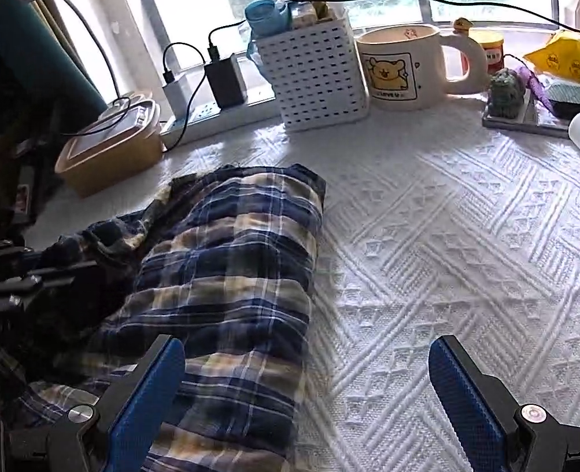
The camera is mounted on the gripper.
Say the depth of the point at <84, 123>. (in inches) Approximately 19.7 in.
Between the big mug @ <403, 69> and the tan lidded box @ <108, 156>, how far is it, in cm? Approximately 36.8 cm.
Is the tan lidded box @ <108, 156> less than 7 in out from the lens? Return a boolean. False
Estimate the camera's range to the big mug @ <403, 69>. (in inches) Approximately 12.7 in.
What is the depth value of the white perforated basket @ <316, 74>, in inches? Approximately 13.3 in.
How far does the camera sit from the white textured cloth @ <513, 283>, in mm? Approximately 170 mm.
